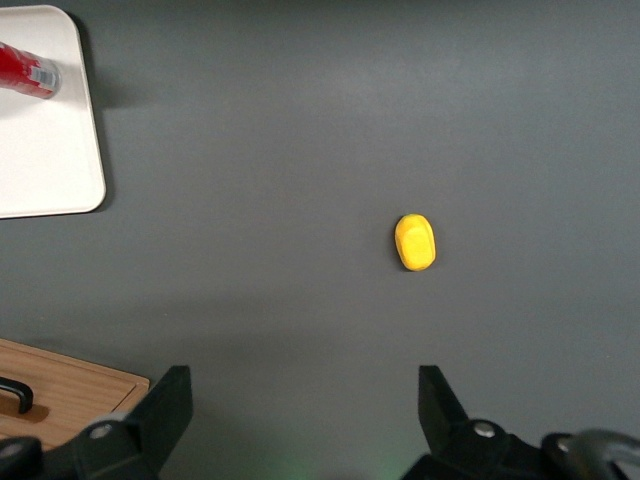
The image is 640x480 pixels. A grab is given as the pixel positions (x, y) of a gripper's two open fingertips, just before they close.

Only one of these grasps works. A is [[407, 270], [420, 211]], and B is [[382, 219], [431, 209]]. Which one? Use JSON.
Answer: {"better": "A", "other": "slips"}

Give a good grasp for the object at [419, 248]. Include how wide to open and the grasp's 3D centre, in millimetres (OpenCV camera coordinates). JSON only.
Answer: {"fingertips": [[388, 246], [436, 235]], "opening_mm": 70, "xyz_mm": [124, 1, 546]}

